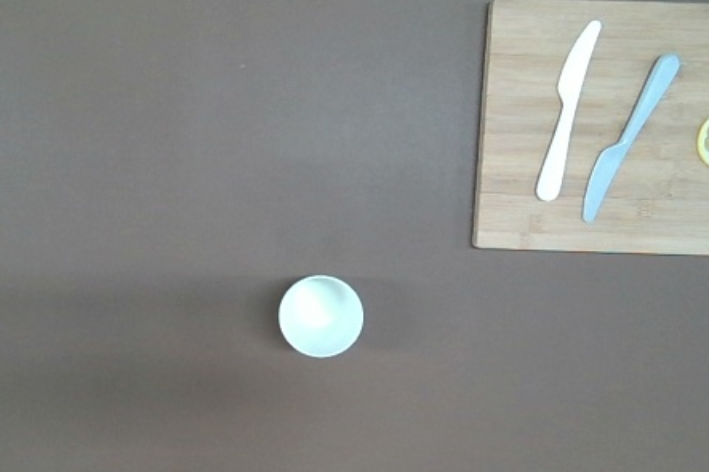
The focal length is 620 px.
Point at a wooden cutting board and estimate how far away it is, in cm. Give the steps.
Position in the image: (668, 204)
Edge pixels: (640, 251), (647, 3)
Size in pixels = √((647 - 640)² + (251 - 3)²) = 248 px
Real size ≈ 23.9 cm
Depth = focal length · real size / size in pixels = 620 · 23.9 / 248 = 59.8 cm
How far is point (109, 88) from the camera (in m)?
0.610
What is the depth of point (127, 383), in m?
0.661
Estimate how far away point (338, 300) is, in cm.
59.9
